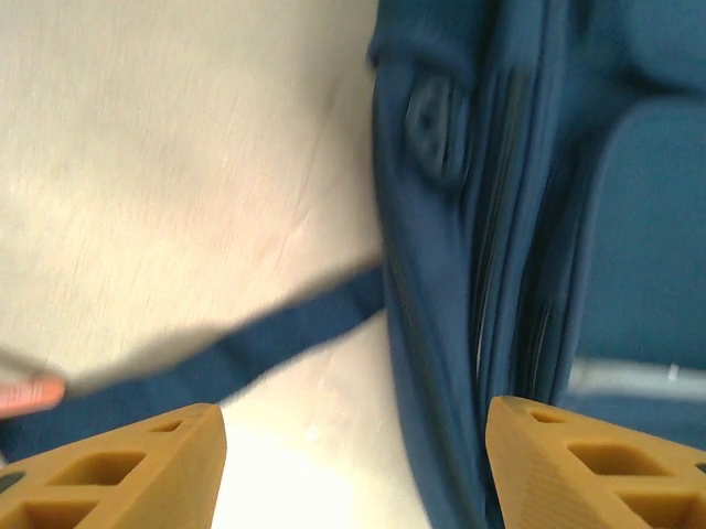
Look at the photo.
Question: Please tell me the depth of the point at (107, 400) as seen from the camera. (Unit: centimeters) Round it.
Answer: Roughly 16 cm from the viewpoint.

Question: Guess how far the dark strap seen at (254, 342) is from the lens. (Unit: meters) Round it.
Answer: Its depth is about 0.18 m.

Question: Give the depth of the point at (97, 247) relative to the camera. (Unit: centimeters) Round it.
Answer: About 15 cm from the camera.

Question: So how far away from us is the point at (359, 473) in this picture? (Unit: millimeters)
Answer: The depth is 201 mm.

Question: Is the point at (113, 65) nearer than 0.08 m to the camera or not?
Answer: No

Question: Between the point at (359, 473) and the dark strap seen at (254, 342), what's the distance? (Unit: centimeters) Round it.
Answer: I get 8 cm.

